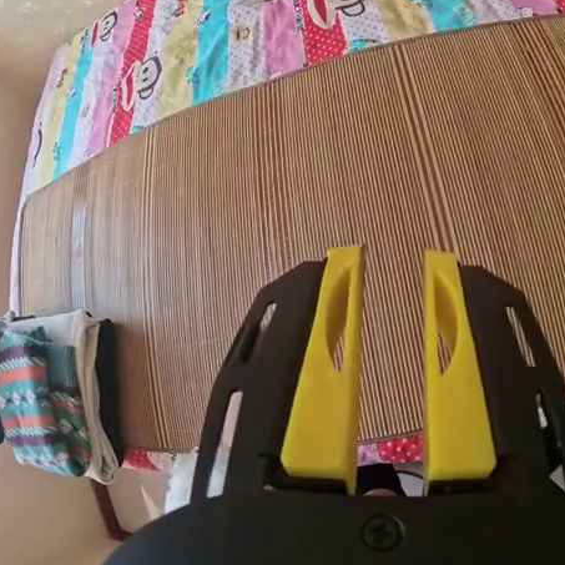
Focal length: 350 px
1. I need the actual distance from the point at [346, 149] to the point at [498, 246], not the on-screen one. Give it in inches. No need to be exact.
15 in
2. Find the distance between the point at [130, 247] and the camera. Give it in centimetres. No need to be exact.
91 cm
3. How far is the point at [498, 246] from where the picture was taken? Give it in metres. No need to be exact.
0.54 m
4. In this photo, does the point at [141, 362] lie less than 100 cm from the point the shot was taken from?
yes
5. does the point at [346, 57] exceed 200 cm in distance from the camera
no
